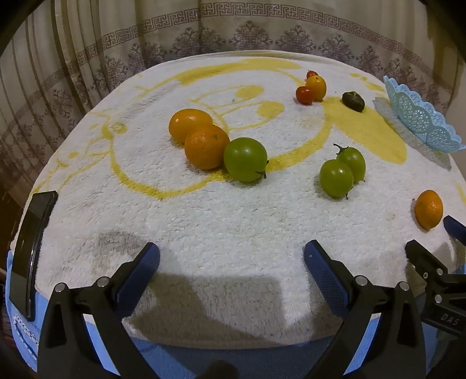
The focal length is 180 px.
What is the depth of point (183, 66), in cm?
34.4
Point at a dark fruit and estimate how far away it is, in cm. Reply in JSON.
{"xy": [351, 99], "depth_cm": 20.4}
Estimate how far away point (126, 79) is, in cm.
41.5
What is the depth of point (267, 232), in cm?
11.7
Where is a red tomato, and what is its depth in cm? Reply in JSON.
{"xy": [305, 95], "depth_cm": 20.4}
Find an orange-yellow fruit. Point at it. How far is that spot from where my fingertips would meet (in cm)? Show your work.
Where the fingertips would meet: at (230, 238), depth ≈ 13.1 cm
Orange-yellow fruit: at (204, 145), depth ≈ 13.4 cm
Ahead = object depth − fingertip depth = 13.4 − 13.1 = 0.3 cm
Right of the fingertips ≈ -2.0 cm
Down from the fingertips ≈ -7.1 cm
Total distance = √(ahead² + right² + down²) = √(0.3² + (-2.0)² + (-7.1)²) = 7.4 cm
